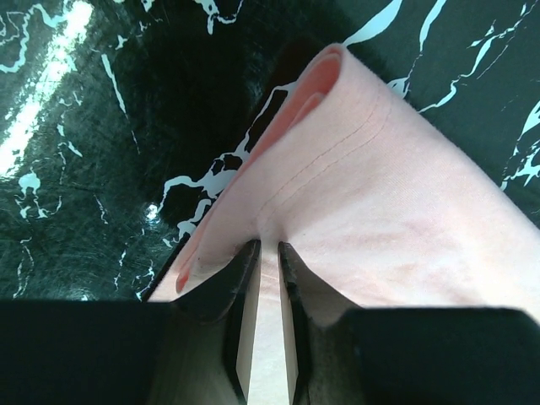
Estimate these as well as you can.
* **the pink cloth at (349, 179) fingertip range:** 0.047 m
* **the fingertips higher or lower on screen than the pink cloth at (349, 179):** lower
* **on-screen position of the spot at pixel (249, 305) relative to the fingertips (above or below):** below
